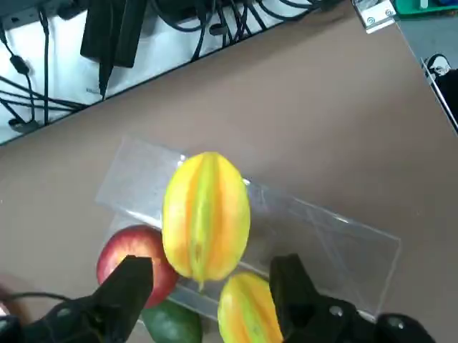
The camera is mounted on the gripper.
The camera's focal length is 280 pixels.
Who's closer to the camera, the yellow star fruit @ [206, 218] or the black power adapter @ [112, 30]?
The yellow star fruit
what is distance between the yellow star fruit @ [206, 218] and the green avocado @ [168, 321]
~19.2 centimetres
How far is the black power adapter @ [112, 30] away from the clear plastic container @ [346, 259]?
~41.4 centimetres
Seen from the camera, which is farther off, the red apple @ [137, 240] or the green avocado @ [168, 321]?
The green avocado
